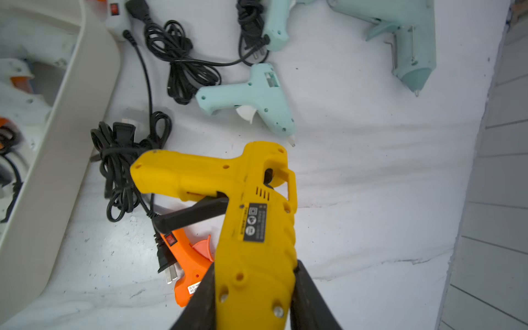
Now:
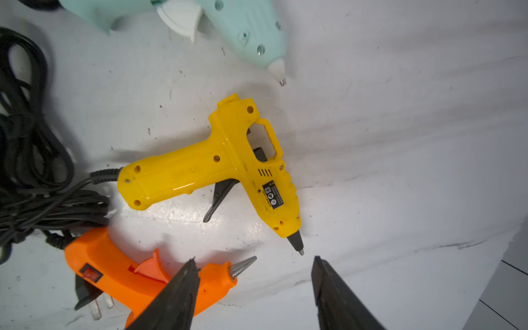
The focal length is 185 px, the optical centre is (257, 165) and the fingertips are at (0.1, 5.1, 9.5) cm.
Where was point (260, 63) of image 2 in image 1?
[283, 136]
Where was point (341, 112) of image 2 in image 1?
[325, 163]
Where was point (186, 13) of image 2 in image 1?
[249, 111]
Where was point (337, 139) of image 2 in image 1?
[323, 179]
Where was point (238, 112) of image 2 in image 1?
[267, 147]
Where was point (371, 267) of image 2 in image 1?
[350, 273]
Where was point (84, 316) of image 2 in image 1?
[146, 290]
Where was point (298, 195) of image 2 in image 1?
[300, 211]
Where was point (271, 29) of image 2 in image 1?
[289, 121]
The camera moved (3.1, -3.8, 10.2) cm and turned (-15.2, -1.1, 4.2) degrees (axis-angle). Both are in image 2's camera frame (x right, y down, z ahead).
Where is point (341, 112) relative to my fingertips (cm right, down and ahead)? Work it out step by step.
In image 1: (325, 163)
Lens distortion: small
With the camera's turn undone = (325, 163) rotated by (15.2, 1.1, -4.2) degrees = (330, 107)
Disparity in x = 330 − 341 = -11 px
Pixels from centre = 330 − 257 = 73 px
Depth = (focal length × move right − pixels from centre × move ahead) / disparity = (185 × 3.1 − 73 × 10.2) / (-11) = (573.5 − 744.6) / (-11) = -171.1 / (-11) = 15.6 cm
Right of the camera ≈ 7.1 cm
Down from the camera ≈ -4.1 cm
From the fingertips = (right, down, depth) − fingertips = (7.1, -4.1, 15.6) − (0.1, 5.1, 9.5) = (7.0, -9.2, 6.1) cm
Would the fingertips close on that exact spot? no
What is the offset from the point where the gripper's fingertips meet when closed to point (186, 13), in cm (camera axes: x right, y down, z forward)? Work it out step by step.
In image 1: (249, 111)
Lens distortion: small
With the camera's turn undone = (249, 111) rotated by (15.2, 1.1, -4.2) degrees = (245, 53)
Disparity in x = 245 − 186 = 59 px
Pixels from centre = 245 − 257 = -12 px
Depth = (focal length × move right − pixels from centre × move ahead) / disparity = (185 × 3.1 − (-12) × 10.2) / 59 = (573.5 − (-122.4)) / 59 = 695.9 / 59 = 11.8 cm
Right of the camera ≈ -4.5 cm
Down from the camera ≈ -9.0 cm
From the fingertips = (right, down, depth) − fingertips = (-4.5, -9.0, 11.8) − (0.1, 5.1, 9.5) = (-4.6, -14.1, 2.3) cm
Would the fingertips close on that exact spot? no
